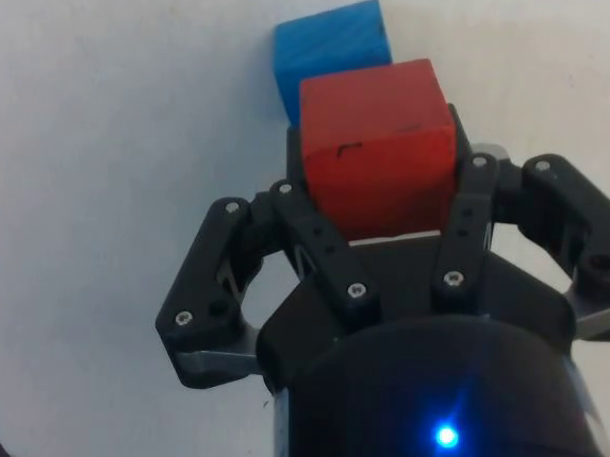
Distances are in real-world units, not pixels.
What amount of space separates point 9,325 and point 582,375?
40.0cm

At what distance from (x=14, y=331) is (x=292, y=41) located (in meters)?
0.294

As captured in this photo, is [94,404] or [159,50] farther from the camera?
[94,404]

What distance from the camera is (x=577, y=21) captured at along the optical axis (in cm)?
30.6

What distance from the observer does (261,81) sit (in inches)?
12.81

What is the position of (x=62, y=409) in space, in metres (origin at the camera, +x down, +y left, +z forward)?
(0.141, 0.188, 0.502)

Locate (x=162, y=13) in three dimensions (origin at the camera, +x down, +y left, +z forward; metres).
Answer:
(-0.101, 0.067, 0.305)

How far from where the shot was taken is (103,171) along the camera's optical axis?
14.22 inches

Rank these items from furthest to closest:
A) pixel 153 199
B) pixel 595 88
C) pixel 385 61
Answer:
pixel 153 199
pixel 595 88
pixel 385 61

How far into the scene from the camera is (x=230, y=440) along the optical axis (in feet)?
1.723

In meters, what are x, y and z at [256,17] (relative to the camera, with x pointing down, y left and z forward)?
(-0.099, 0.023, 0.306)

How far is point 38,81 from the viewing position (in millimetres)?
327

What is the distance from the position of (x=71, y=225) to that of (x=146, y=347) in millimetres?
112

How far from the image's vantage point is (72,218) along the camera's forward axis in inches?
15.03

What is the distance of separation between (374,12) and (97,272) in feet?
0.776

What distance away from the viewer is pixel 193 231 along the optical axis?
387 mm

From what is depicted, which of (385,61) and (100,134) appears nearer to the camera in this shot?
(385,61)

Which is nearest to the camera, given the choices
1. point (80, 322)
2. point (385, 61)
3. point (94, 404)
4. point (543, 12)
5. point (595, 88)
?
point (385, 61)

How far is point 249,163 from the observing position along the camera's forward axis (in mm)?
356

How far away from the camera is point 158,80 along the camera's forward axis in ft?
1.069

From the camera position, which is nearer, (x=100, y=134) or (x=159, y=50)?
(x=159, y=50)

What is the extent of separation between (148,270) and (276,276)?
8.1 centimetres

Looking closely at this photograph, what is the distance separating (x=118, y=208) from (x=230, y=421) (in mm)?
216
